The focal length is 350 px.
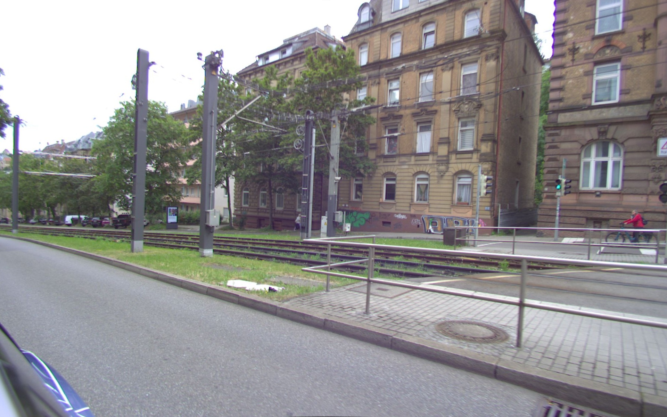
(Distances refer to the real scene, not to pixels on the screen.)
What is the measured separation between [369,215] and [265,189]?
13.1 metres

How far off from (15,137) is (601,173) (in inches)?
1603

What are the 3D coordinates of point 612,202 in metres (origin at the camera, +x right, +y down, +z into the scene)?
(15.01, -0.23, 18.30)

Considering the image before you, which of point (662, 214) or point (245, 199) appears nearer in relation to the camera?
point (662, 214)

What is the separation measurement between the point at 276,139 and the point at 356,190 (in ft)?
26.4

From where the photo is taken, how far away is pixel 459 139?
23.6 meters

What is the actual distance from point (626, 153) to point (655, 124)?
69.5 inches

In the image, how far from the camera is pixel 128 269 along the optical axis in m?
8.99

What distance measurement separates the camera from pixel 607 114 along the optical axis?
1833cm

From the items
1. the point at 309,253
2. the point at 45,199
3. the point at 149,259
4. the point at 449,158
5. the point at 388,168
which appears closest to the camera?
the point at 149,259

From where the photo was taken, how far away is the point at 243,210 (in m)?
38.5

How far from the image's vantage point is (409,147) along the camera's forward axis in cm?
2553

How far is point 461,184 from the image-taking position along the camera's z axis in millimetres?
23365

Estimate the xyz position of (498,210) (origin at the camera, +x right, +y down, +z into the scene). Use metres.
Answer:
(11.50, 0.20, 23.43)

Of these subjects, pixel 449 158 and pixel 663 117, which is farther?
pixel 449 158

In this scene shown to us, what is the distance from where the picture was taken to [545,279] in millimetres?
7205

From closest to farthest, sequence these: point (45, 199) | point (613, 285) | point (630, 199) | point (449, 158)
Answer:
point (613, 285) → point (630, 199) → point (449, 158) → point (45, 199)

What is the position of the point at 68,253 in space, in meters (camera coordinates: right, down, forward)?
(-10.25, 1.76, 13.70)

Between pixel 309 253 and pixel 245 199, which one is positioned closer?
pixel 309 253

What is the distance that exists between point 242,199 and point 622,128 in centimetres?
3251

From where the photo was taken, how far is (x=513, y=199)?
26.5 meters

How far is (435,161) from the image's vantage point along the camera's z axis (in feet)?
79.3

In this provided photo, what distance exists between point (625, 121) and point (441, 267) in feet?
50.4
